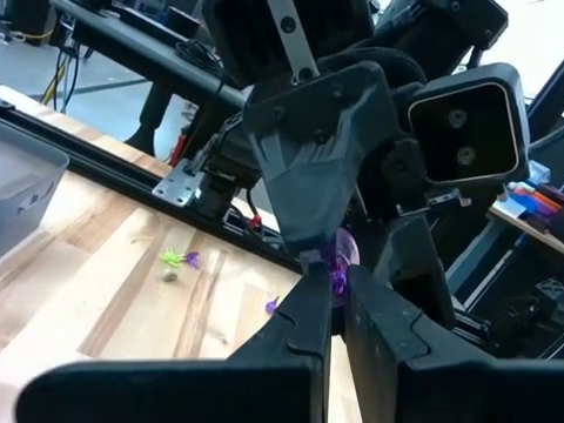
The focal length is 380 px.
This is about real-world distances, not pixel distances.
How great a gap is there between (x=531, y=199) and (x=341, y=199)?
228.6 cm

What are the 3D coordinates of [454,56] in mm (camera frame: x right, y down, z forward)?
(97, -87, 210)

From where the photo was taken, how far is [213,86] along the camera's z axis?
83.6cm

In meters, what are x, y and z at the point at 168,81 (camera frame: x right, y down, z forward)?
(-0.246, -0.283, 0.844)

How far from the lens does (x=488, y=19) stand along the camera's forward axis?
20.0 cm

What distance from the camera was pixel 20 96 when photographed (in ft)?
2.137

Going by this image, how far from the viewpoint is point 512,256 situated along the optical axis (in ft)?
8.315

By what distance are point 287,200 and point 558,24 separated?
2.761 metres

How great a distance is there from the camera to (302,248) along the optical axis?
10.0cm

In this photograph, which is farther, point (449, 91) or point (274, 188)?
point (449, 91)

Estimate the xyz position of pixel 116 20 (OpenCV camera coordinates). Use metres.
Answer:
(-0.385, -0.447, 0.910)

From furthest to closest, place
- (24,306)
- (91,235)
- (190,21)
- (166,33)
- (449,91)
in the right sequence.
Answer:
(190,21) > (166,33) > (91,235) > (24,306) > (449,91)

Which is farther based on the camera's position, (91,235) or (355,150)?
(91,235)

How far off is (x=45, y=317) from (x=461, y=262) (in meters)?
2.340

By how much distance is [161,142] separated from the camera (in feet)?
9.384

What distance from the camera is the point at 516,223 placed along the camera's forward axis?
72.88 inches

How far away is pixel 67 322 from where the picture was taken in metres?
0.337

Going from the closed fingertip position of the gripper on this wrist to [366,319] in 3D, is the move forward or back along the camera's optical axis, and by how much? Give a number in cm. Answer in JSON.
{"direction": "back", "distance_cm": 3.4}

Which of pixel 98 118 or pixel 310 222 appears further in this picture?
pixel 98 118

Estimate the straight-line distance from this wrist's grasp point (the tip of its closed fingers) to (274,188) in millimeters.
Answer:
36

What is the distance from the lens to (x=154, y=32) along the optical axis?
0.956 m

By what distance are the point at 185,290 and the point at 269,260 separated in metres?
0.180

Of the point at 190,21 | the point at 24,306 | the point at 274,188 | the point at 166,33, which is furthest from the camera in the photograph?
the point at 190,21

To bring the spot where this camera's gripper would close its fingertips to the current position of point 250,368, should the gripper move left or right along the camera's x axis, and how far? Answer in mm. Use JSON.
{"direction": "left", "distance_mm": 19}

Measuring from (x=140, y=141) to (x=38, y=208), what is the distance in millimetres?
2443

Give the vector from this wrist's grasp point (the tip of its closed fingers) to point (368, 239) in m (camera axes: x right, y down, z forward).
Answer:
(0.020, -0.008, 0.050)
